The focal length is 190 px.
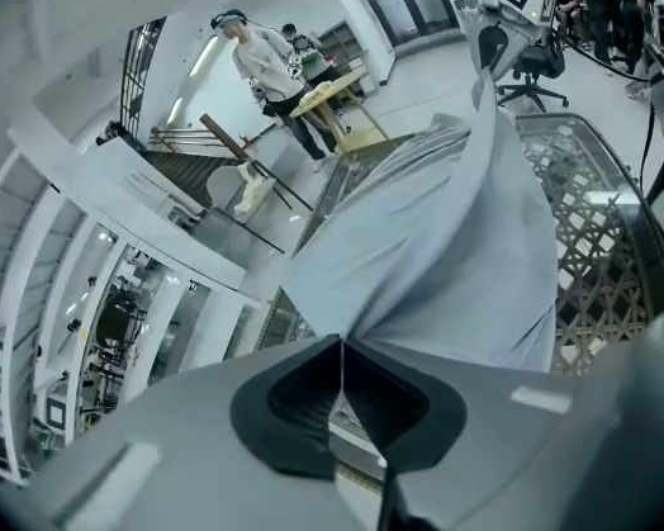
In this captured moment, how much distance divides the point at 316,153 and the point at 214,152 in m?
3.410

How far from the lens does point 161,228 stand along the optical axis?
3.967 ft

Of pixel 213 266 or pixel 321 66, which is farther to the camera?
pixel 321 66

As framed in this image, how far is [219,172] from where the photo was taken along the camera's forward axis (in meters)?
1.400

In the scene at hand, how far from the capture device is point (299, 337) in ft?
1.053

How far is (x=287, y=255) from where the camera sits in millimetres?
1576

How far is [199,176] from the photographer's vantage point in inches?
139.02

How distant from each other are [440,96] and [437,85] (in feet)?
1.524

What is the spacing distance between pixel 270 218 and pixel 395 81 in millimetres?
3190

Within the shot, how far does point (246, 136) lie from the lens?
4354 mm

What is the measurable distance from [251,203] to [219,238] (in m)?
1.535

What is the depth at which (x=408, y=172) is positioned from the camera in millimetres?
313

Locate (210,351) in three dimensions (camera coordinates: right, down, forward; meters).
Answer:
(-0.928, 0.684, 1.300)

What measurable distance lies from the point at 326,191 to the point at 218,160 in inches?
186.55

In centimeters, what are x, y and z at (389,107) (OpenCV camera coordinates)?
(76.9, -209.6, 197.2)

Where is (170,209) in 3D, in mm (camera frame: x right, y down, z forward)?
(-2946, -934, 2779)

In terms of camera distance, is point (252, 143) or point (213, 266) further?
point (252, 143)

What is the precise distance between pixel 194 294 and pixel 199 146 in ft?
13.144

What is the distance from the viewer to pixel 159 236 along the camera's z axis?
1.187m

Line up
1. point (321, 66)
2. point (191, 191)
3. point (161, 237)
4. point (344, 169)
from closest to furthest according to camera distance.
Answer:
1. point (344, 169)
2. point (161, 237)
3. point (321, 66)
4. point (191, 191)

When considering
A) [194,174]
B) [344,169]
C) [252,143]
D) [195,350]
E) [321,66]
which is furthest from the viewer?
[252,143]

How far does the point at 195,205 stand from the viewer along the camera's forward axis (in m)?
2.997

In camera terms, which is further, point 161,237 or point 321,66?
point 321,66
